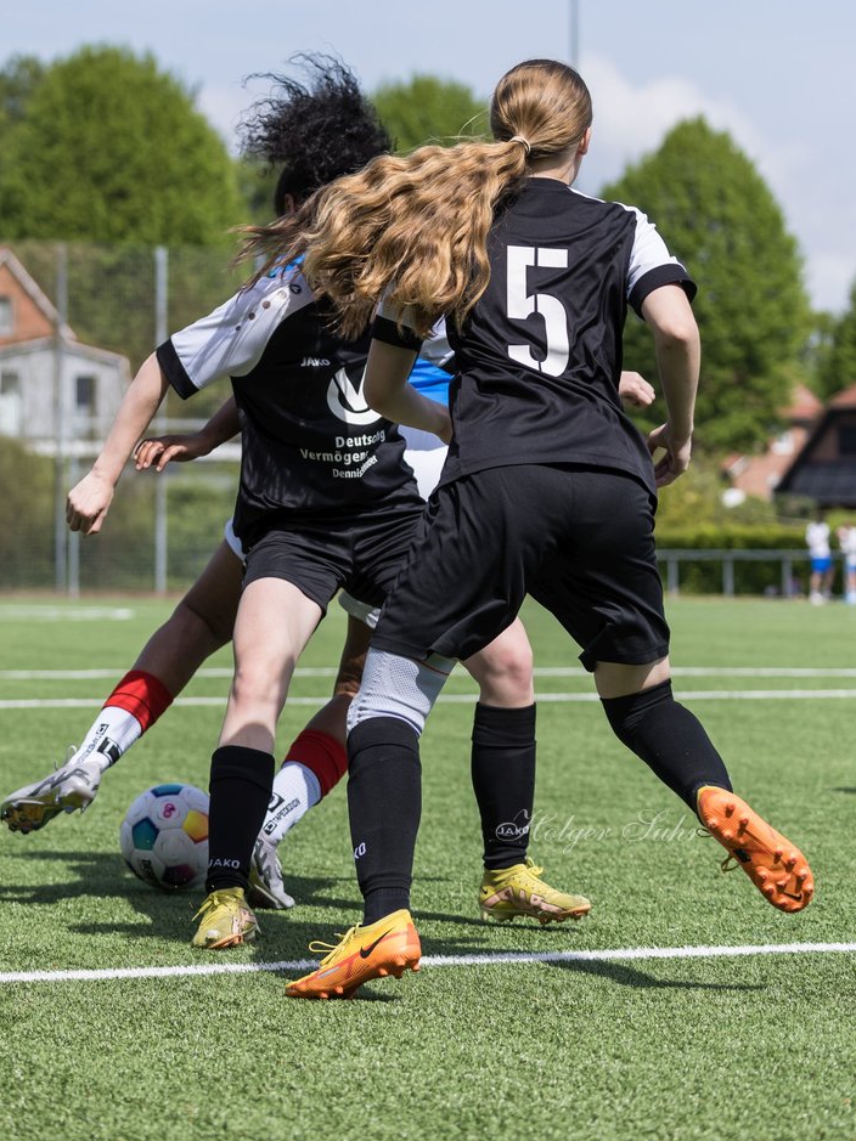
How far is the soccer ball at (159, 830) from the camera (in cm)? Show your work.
Edge pixels: (168, 783), (168, 891)
Actual span ~ 30.2 cm
Span in pixels = 891 - 783 = 108 px
Focal length ~ 1780 px
Distance from the camera = focal length * actual span / span in pixels = 1780 * 30.2 / 108 = 497.7 cm
